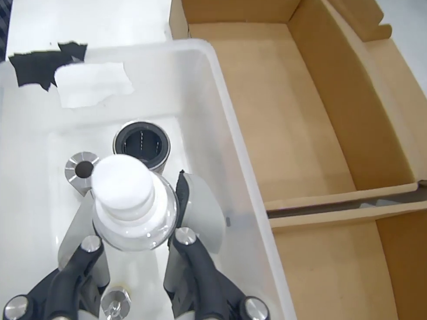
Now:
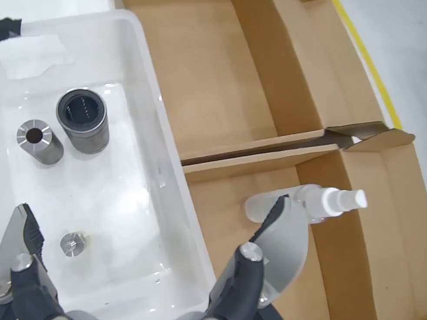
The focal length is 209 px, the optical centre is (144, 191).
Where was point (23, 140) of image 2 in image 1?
[73, 173]
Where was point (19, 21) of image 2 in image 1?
[84, 45]
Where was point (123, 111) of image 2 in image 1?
[177, 146]
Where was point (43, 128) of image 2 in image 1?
[93, 161]
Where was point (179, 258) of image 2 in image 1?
out of view
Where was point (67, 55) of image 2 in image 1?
[128, 85]
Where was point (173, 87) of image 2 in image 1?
hidden
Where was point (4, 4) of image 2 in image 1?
[62, 34]
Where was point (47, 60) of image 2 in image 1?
[106, 90]
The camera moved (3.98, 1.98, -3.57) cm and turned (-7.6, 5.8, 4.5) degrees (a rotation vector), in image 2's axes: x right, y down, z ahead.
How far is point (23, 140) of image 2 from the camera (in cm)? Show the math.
Same point in image 1: (73, 173)
Lens distortion: small
Without the rotation = (73, 173) rotated by (7.6, -5.8, -4.5) degrees = (44, 150)
Shift in x = 44 - 23 = 21 px
Pixels from centre = 44 - 144 = -100 px
Depth = (focal length * move right - pixels from centre * move ahead) / shift = (209 * 3.98 - (-100) * (-3.57)) / 21 = (831.82 - 357) / 21 = 474.82 / 21 = 22.6 cm
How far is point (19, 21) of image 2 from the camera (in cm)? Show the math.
Same point in image 1: (84, 45)
Lens distortion: too large to triangulate
Depth by eye: about 18.5 cm
